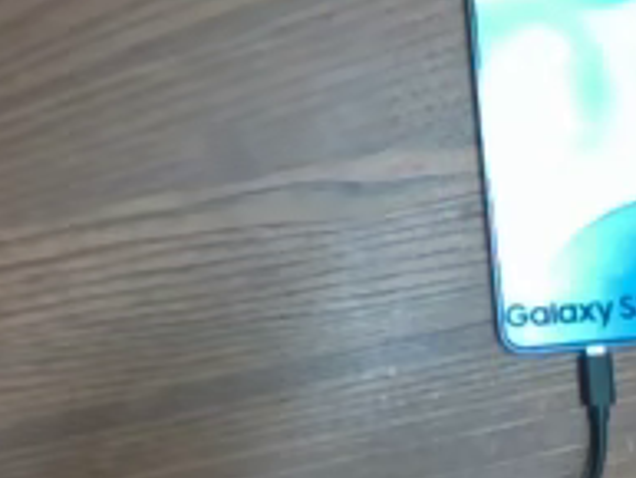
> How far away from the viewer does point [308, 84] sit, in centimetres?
42.6 centimetres
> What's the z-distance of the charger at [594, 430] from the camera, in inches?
16.2 inches
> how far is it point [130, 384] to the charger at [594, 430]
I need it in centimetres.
17.8 centimetres
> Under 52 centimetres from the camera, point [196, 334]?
yes
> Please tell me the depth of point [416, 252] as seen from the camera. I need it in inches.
16.5 inches
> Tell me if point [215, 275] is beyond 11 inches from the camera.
yes
